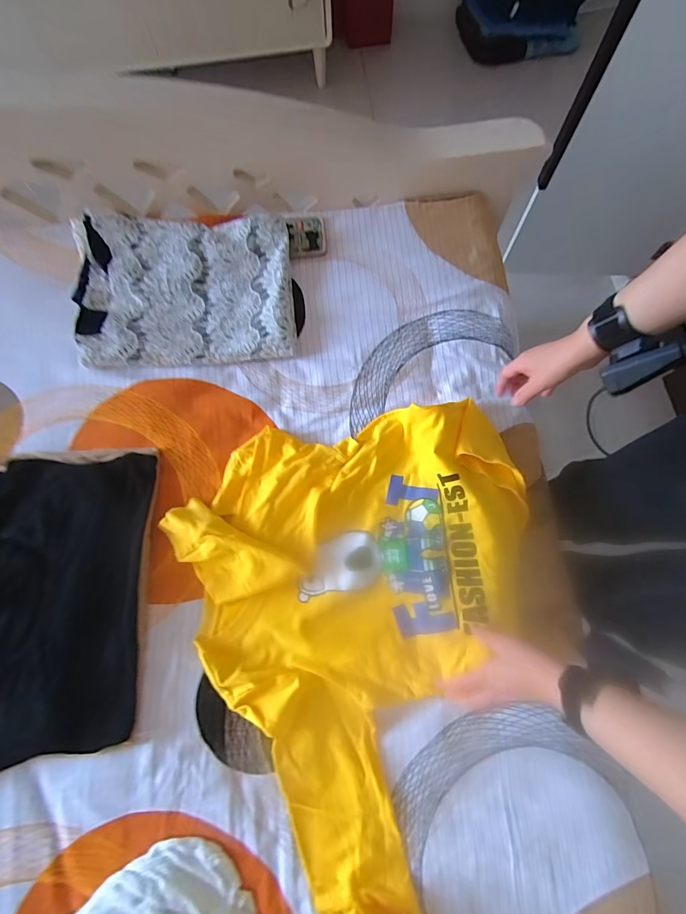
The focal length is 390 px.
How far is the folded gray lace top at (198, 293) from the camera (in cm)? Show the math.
Opposite edges: (73, 293), (293, 291)
Real span ≈ 36.7 cm
Span in pixels = √((293 - 73)² + (293 - 291)²) = 220 px
Distance = focal length × real span / span in pixels = 390 × 36.7 / 220 = 65.1 cm
